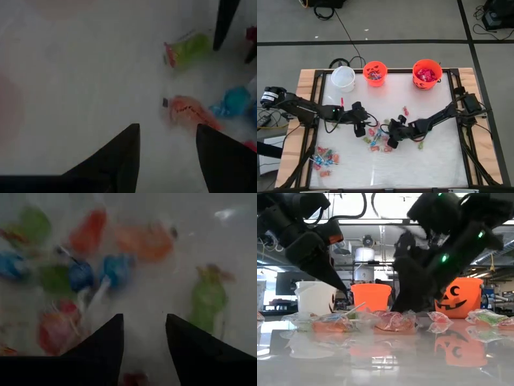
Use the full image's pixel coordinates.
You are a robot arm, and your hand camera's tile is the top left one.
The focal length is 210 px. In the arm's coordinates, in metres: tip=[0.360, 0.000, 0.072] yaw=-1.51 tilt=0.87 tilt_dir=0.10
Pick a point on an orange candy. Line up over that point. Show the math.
Orange candy: pixel (189, 112)
Where the gripper would land: (168, 164)
Offset right in the picture ≈ 0.020 m
Offset up in the picture ≈ 0.044 m
Picture right, in the arm's axes = (cos(yaw), sin(yaw)) = (cos(-1.51), sin(-1.51)) = (0.061, -0.998)
Picture up, in the arm's axes = (-sin(yaw), cos(yaw)) = (0.998, 0.061)
Move = offset right × picture right + offset up × picture up = 0.020 × (0.061, -0.998) + 0.044 × (0.998, 0.061) = (0.045, -0.017) m
Goal = tip + move = (0.360, 0.000) + (0.045, -0.017) = (0.405, -0.017) m
Length of the move = √(0.045² + (-0.017)²) = 0.048 m
Lined up before the move (within 0.02 m)? 0.048 ≥ 0.02, so no
